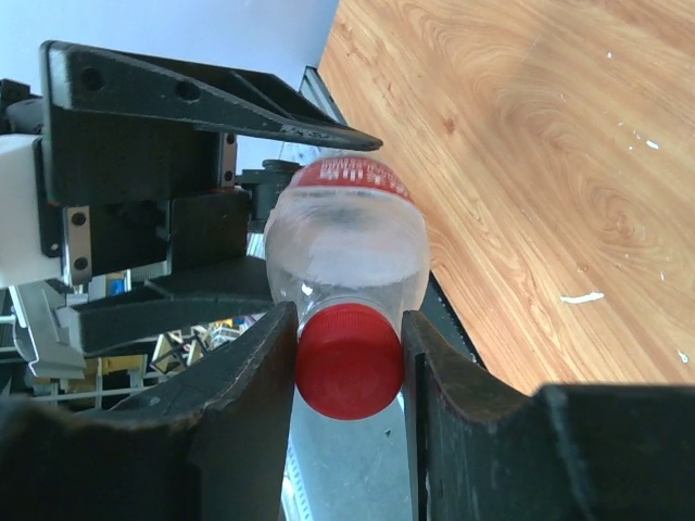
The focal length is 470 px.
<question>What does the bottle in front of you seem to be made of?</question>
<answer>Clear plastic</answer>
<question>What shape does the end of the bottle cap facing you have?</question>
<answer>The end of the cap looks round.</answer>
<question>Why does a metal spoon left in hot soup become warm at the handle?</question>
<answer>Metal conducts heat well, so heat travels from the soup along the spoon to the handle.</answer>
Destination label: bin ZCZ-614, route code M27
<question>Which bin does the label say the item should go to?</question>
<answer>Bin ZCZ-614</answer>
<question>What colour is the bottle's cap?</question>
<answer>Red</answer>
